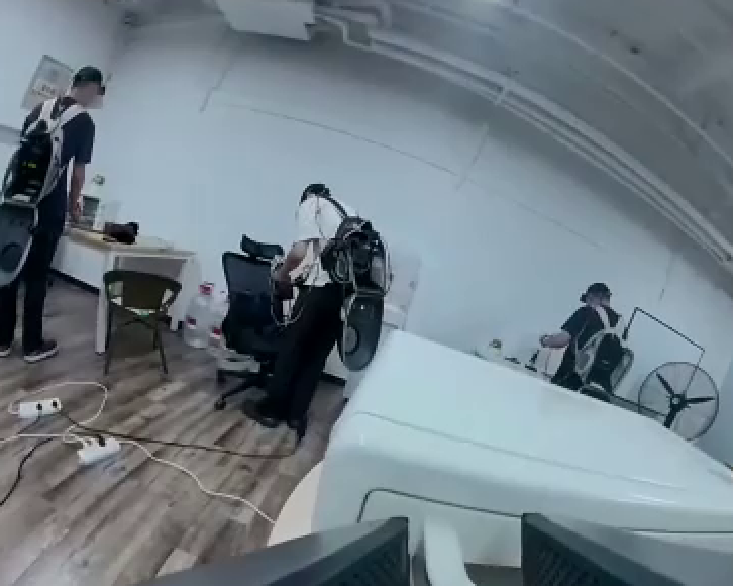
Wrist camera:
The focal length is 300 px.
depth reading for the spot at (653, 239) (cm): 228
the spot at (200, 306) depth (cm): 269
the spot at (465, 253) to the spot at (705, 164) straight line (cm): 258
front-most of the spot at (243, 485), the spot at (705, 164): spot at (243, 485)
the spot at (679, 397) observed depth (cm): 166
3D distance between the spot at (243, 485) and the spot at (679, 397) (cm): 340
